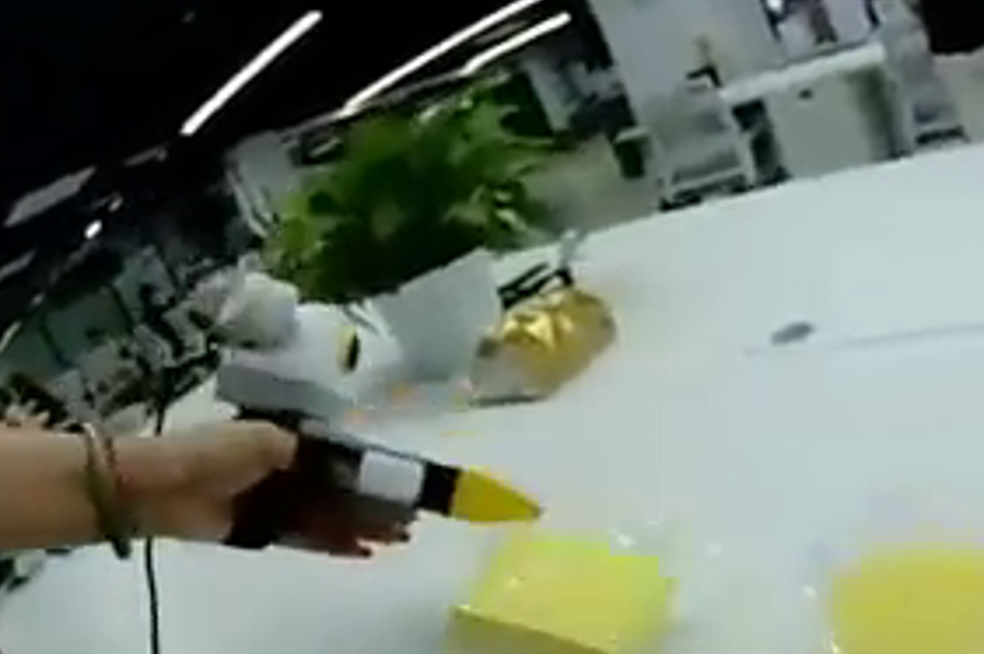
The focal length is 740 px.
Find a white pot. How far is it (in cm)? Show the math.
Location: (439, 313)
Endpoints: (398, 345), (495, 297)
Size in the image = √((495 − 398)² + (345 − 297)²) = 108 px
Actual size ≈ 13.4 cm
Distance = focal length × actual size / size in the image = 740 × 13.4 / 108 = 91.8 cm
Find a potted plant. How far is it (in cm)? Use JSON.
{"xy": [400, 225], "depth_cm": 78.7}
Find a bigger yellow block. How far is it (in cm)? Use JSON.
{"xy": [565, 610], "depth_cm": 34.0}
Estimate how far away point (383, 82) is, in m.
5.32
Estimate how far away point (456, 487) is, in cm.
37.9
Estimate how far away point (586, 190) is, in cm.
460.9
